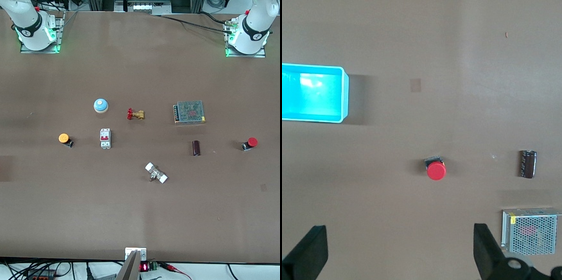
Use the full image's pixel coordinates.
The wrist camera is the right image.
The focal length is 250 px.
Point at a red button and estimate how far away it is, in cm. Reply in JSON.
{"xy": [436, 171], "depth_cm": 50.8}
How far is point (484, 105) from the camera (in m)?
0.569
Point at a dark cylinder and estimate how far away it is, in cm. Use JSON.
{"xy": [528, 164], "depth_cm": 57.1}
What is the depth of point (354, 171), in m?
0.576
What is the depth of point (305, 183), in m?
0.575
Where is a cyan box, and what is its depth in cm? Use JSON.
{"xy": [307, 92], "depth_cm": 54.8}
